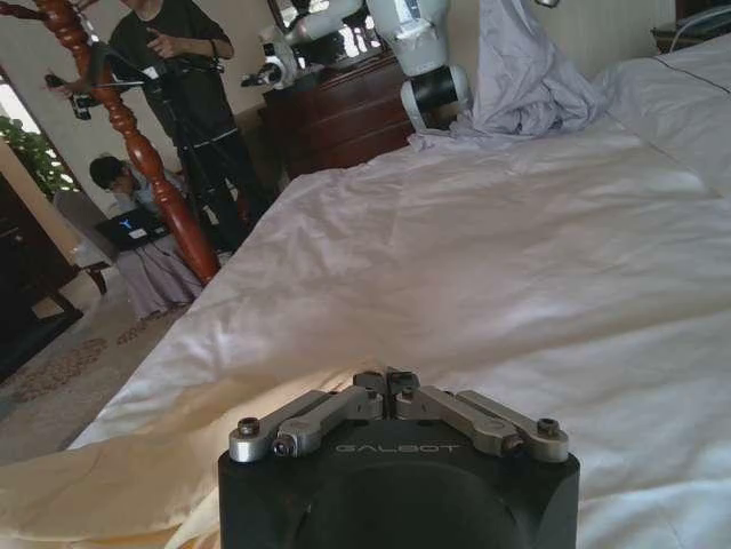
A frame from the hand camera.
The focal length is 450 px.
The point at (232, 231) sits two hundred fifty-two centimetres from the camera.
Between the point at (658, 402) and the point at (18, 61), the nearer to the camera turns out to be the point at (658, 402).
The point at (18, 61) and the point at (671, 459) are four hundred eighty-seven centimetres apart.
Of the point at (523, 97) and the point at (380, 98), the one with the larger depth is the point at (380, 98).
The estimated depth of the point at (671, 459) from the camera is thirty-six centimetres.
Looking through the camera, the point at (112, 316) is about three hundred nineteen centimetres away.
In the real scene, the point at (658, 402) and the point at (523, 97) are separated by one hundred one centimetres, point to point.
